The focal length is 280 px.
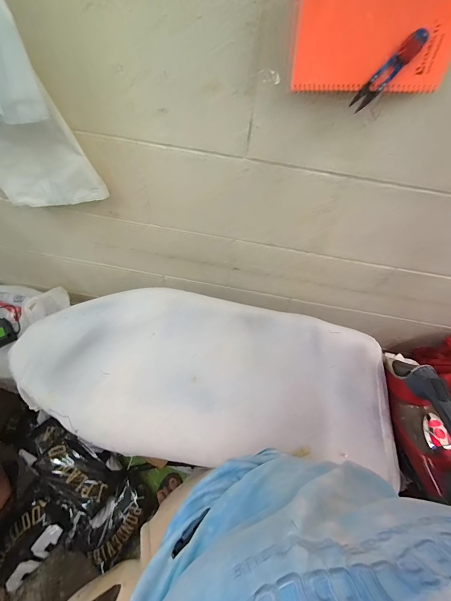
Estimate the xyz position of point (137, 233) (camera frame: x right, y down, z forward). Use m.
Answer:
(-0.234, -0.179, 0.748)

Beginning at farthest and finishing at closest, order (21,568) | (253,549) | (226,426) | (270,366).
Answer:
1. (21,568)
2. (270,366)
3. (226,426)
4. (253,549)

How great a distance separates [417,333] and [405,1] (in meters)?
0.87

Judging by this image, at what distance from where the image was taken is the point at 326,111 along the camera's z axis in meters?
0.43

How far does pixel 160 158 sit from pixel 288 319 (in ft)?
1.46

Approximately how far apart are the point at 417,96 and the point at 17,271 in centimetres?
119.5

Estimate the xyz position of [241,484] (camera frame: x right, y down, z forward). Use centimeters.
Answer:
(1.8, 21.3, 32.4)

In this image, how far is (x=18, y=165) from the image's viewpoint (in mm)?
592

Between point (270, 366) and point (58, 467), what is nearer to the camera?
point (270, 366)

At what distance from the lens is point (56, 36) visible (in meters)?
0.41

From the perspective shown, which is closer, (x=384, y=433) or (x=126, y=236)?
(x=384, y=433)

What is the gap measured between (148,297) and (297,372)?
361mm

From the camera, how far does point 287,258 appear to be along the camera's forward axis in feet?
2.41

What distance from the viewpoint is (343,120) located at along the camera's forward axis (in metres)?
0.44

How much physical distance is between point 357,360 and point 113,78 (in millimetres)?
691

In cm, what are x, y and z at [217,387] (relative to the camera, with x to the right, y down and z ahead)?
(-1.5, 16.9, 54.6)

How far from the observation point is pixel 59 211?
2.325 ft

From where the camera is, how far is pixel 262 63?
1.335ft

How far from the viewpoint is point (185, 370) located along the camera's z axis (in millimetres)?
556

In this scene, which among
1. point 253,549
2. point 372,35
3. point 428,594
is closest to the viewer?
point 428,594

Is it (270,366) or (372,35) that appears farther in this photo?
(270,366)

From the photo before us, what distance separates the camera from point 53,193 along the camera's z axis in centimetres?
62.1

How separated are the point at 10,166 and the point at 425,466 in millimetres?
995
